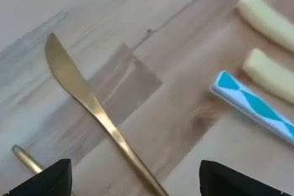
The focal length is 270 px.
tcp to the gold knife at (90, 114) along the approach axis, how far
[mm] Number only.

66

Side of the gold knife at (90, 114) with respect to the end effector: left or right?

left

